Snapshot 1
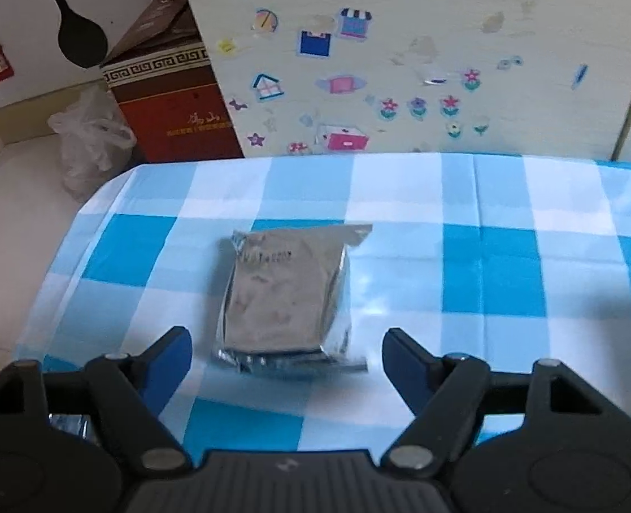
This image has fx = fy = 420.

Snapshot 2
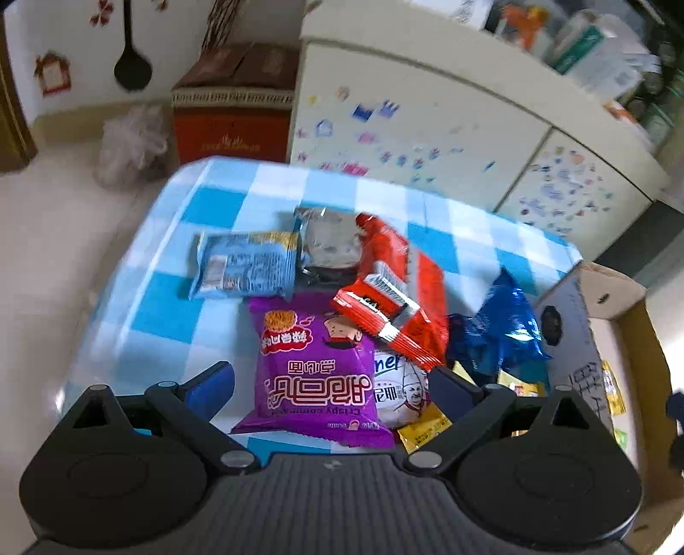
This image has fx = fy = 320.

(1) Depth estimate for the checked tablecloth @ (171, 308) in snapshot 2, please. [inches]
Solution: around 8.8 in
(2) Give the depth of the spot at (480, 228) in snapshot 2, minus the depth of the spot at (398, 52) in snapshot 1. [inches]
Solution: 5.3 in
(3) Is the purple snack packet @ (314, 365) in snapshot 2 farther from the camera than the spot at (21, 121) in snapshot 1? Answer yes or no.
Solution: no
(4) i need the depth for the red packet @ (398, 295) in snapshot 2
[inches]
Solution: around 7.6 in
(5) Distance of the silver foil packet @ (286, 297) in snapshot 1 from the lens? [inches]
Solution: around 7.2 in
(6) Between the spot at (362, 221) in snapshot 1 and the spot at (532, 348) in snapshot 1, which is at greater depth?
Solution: the spot at (362, 221) in snapshot 1
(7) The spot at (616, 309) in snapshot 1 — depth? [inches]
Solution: around 6.9 in
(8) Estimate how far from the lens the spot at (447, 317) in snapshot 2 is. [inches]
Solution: around 8.7 in
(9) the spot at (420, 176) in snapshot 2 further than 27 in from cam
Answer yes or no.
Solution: no
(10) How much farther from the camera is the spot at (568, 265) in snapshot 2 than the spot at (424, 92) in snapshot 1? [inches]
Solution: 5.1 in
